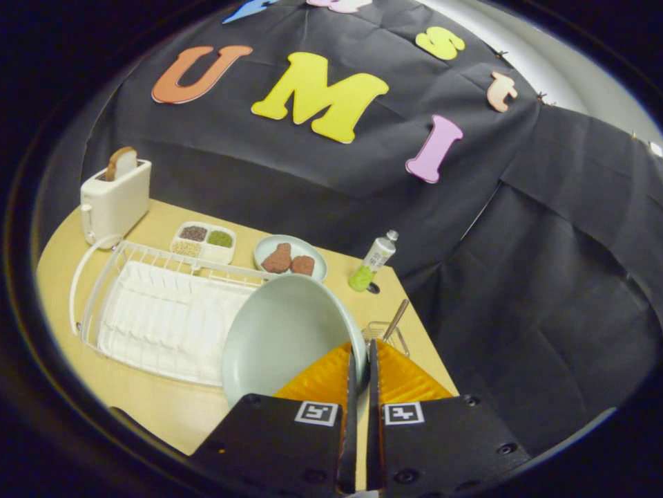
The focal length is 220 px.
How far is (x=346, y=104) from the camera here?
1.789 feet

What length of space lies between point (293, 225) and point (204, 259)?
376 millimetres

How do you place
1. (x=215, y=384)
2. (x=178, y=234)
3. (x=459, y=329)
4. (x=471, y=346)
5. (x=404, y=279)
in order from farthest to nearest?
(x=404, y=279), (x=459, y=329), (x=471, y=346), (x=178, y=234), (x=215, y=384)

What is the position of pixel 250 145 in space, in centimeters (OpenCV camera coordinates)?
(-26.2, -35.8, 57.9)

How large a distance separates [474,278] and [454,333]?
301mm

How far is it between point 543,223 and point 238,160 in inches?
44.45

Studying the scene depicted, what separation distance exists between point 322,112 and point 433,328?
44.41 inches

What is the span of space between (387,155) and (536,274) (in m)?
0.755

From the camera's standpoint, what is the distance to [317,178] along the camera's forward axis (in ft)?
2.271

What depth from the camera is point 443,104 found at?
0.555 metres

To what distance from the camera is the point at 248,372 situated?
204 millimetres

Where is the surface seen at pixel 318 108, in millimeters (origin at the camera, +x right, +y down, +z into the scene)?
(-62, -484, 544)

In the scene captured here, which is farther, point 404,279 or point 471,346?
point 404,279

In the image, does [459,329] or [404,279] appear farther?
[404,279]

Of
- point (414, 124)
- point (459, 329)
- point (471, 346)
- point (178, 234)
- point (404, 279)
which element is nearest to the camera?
point (178, 234)

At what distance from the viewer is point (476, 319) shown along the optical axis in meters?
0.749

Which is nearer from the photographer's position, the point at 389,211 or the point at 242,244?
the point at 242,244

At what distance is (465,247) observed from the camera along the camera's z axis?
901 mm

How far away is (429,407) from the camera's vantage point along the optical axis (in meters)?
0.057

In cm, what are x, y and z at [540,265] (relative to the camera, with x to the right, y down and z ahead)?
(77.0, 6.5, 55.1)

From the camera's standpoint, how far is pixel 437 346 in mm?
873

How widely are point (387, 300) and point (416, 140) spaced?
638 millimetres

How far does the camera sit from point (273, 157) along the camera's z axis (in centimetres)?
62.2
